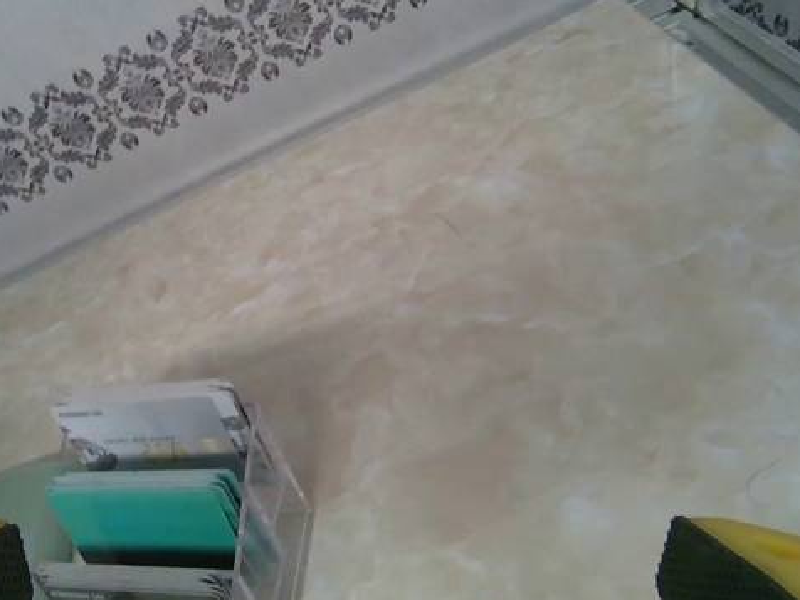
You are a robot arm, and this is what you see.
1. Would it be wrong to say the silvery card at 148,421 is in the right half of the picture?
Yes
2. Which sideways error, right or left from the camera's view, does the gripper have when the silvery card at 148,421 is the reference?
Right
